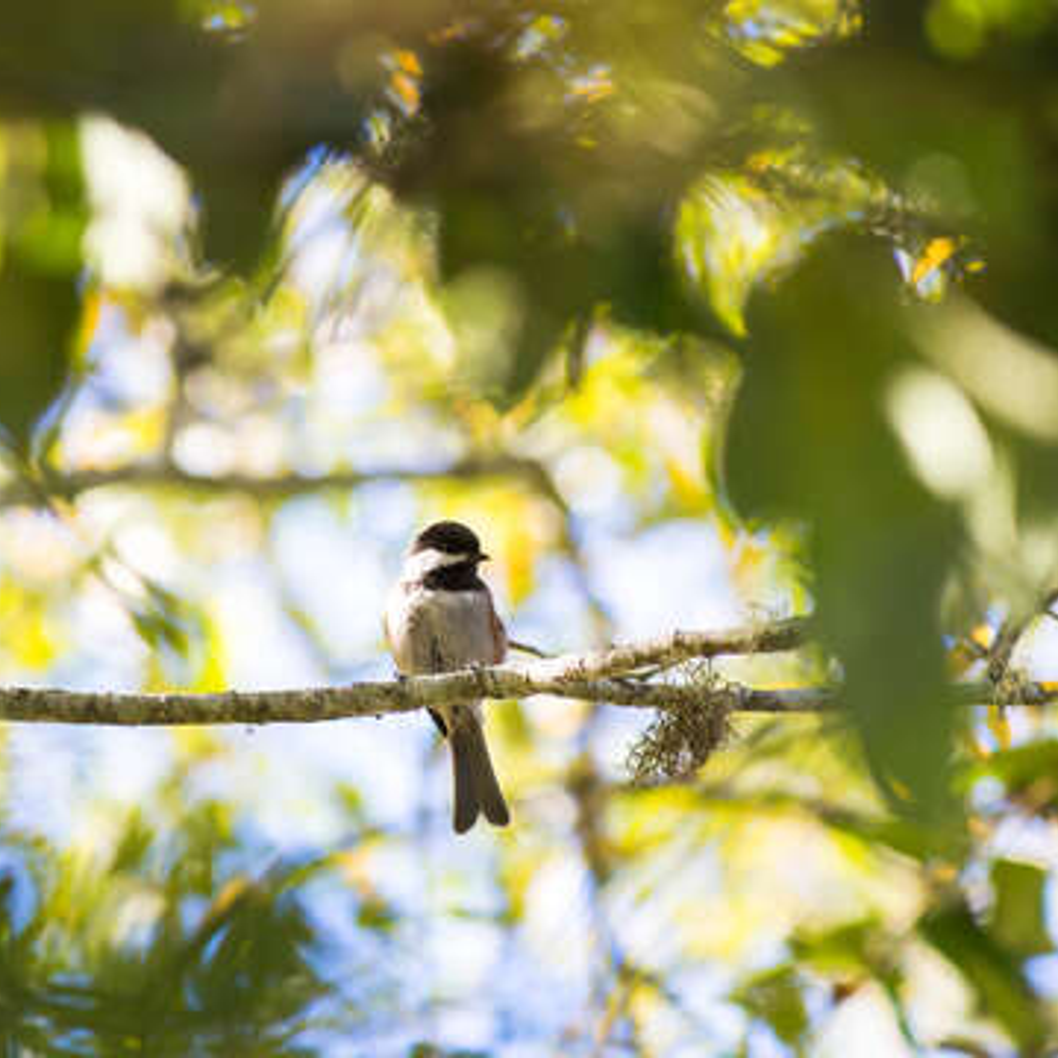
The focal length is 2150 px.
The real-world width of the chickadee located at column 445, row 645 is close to 4.7 cm.
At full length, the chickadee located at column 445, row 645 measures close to 12.0 cm.
